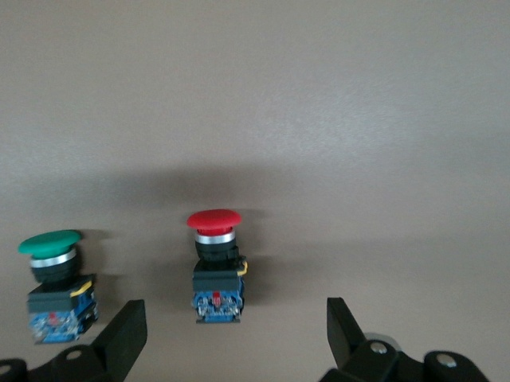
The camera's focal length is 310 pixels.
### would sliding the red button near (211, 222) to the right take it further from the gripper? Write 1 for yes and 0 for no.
0

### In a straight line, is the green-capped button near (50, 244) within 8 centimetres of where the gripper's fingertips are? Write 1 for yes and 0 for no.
0

